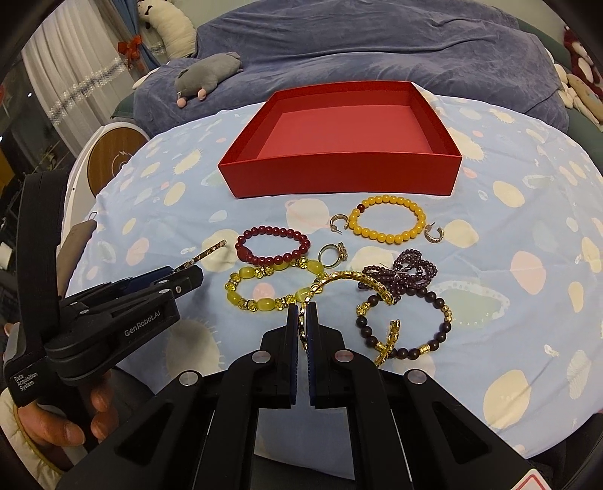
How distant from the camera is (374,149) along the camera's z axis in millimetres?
261

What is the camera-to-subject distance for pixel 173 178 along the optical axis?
34.5 centimetres

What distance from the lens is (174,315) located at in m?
0.11

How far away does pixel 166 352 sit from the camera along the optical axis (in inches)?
6.81

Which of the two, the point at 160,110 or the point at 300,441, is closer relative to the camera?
the point at 300,441

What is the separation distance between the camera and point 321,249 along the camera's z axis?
199mm

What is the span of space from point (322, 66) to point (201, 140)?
2.242 ft

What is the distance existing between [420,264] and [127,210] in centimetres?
45.6

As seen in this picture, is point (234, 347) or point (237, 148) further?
point (237, 148)

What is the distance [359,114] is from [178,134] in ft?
1.50

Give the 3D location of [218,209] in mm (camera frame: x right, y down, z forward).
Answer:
(-100, -52, 261)

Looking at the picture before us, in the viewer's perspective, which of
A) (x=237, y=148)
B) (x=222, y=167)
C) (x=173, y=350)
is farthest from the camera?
(x=237, y=148)

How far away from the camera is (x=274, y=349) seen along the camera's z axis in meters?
0.09

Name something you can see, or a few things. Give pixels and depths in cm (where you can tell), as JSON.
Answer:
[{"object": "dark bead bracelet", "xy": [405, 324]}, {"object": "open red box", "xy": [339, 177], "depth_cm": 21.2}, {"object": "yellow bead bracelet", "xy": [270, 287]}, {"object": "ornate gold cuff", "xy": [346, 274]}]

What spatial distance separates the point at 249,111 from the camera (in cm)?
44.2

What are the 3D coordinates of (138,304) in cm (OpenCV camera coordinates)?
(-8.2, 2.6, 9.4)

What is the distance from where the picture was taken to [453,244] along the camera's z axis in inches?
6.71

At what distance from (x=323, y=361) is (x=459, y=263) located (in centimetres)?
14.9
